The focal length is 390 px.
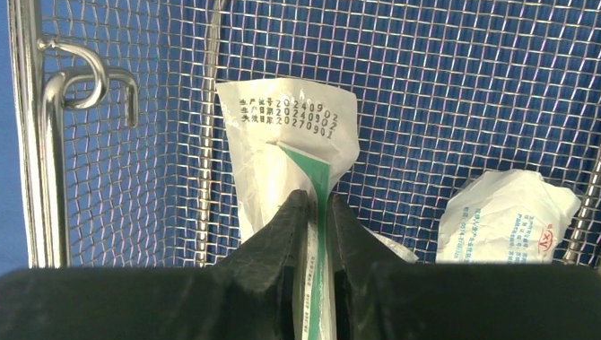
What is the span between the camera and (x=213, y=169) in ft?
0.56

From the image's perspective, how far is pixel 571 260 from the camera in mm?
153

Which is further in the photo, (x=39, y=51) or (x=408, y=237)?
(x=408, y=237)

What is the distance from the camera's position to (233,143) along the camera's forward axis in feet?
0.51

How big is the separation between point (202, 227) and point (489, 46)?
140mm

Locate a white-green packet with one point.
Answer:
(290, 129)

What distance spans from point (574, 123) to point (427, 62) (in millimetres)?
60

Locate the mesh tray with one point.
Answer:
[488,53]

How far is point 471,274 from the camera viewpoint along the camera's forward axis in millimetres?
33

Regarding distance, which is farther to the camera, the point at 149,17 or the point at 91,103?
the point at 149,17

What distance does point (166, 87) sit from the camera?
15.9 centimetres

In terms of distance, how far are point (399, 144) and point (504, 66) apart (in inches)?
1.89

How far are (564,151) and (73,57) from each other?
16.6cm

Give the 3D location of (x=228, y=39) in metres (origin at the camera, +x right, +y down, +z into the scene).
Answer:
(-0.028, -0.052, 0.153)

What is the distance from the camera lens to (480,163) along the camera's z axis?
149mm

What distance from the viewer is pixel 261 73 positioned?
15.3cm

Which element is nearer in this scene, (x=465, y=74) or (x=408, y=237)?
(x=465, y=74)

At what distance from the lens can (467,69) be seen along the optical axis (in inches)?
5.52

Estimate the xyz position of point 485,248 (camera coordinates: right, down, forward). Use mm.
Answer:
(70, 30, 143)
